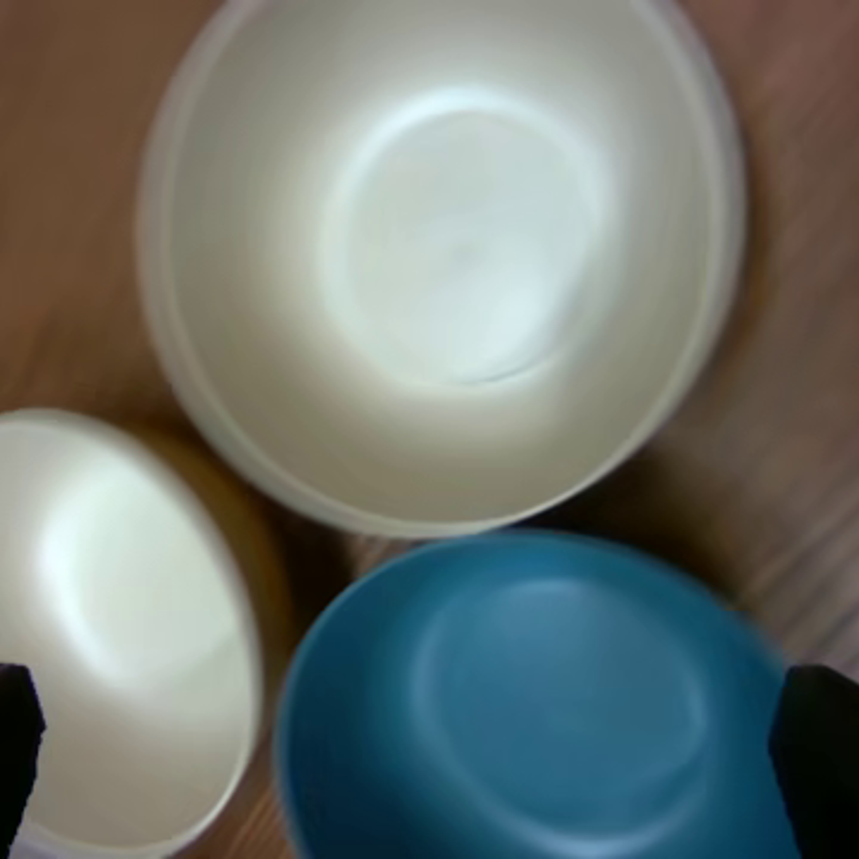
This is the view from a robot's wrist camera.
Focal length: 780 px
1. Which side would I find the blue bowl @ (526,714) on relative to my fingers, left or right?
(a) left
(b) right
b
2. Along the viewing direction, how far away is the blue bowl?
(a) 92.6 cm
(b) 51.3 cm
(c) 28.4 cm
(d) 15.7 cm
c
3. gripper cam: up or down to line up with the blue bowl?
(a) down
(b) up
a
